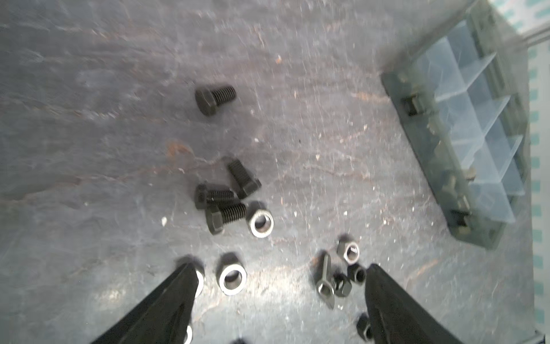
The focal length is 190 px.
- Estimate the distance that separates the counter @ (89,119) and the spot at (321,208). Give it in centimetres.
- 22.7 cm
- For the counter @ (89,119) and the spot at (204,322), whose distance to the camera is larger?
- the spot at (204,322)
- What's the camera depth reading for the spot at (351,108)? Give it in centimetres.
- 25.5 cm
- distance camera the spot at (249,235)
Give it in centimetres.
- 19.1 cm
